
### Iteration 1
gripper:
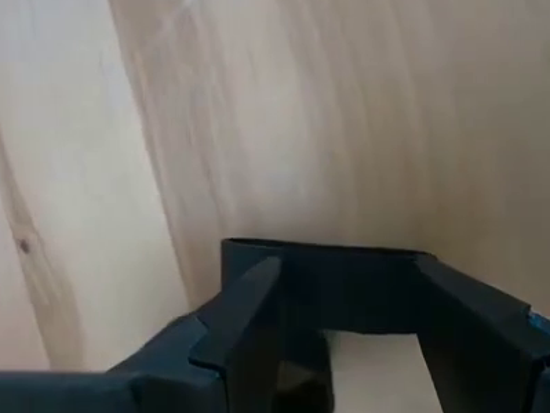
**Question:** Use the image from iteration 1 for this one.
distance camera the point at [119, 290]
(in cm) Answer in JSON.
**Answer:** {"value_cm": 13.4}


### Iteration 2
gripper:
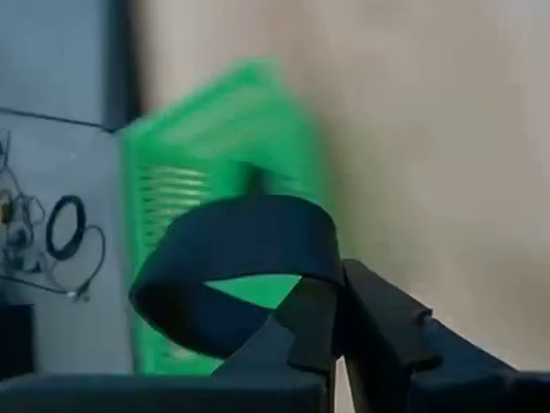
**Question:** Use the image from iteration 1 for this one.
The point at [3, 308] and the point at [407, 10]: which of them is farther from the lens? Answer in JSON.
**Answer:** {"value": "point at [3, 308]"}

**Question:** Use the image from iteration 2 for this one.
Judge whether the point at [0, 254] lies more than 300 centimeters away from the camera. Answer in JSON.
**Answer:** {"value": false}

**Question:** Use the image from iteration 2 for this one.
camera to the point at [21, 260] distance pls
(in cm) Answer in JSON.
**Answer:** {"value_cm": 220.7}

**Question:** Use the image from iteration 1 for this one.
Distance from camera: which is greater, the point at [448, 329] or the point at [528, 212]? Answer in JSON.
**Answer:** {"value": "point at [528, 212]"}

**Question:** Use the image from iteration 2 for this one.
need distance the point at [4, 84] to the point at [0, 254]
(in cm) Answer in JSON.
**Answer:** {"value_cm": 87.9}

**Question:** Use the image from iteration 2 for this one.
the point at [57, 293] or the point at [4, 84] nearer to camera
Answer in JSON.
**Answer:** {"value": "point at [57, 293]"}

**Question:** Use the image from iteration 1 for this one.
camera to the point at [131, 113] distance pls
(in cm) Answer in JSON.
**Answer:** {"value_cm": 13.0}

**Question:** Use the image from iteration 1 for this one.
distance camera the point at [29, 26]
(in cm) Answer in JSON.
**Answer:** {"value_cm": 13.2}

